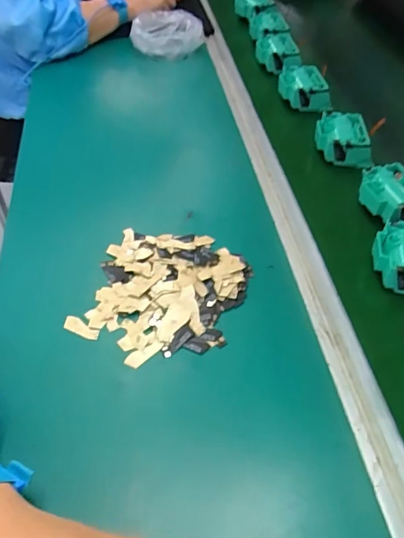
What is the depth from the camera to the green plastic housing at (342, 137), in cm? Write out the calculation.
Edges: (314, 140), (370, 140)
Physical size across the view ≈ 7.7 cm
Size in pixels = 370 - 314 = 56 px
Focal length ≈ 430 px
Depth = focal length × physical size / size in pixels = 430 × 7.7 / 56 = 59.1 cm
